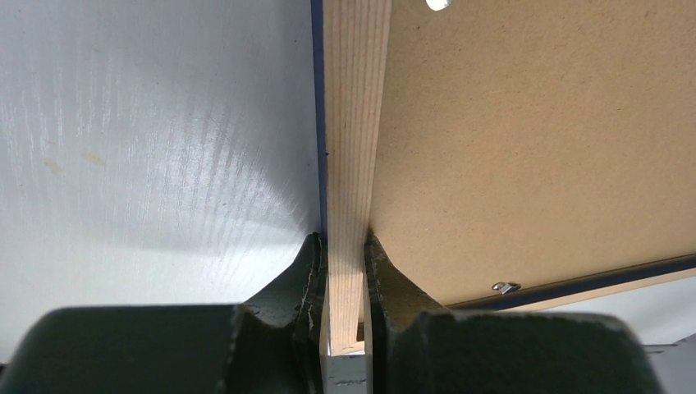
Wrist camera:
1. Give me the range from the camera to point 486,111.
roughly 11.8 centimeters
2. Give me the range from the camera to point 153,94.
roughly 9.7 centimeters
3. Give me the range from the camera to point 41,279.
roughly 14.0 centimeters
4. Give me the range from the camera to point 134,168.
roughly 11.2 centimeters
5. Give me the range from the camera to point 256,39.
roughly 9.2 centimeters
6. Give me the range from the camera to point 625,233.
roughly 20.9 centimeters
